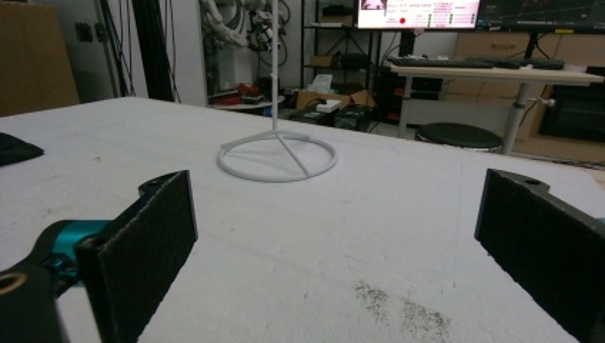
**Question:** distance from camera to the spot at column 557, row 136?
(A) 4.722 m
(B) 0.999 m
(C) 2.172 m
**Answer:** (C) 2.172 m

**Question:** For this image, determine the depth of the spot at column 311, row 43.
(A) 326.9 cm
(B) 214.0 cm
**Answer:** (A) 326.9 cm

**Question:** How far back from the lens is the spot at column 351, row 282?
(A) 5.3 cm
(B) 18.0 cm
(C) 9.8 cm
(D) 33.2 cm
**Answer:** (B) 18.0 cm

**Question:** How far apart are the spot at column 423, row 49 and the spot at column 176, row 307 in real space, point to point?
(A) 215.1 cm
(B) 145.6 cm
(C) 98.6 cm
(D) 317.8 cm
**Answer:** (D) 317.8 cm

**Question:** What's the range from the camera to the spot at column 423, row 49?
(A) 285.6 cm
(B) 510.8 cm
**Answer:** (A) 285.6 cm

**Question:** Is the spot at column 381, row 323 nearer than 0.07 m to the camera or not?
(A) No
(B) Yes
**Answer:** (A) No

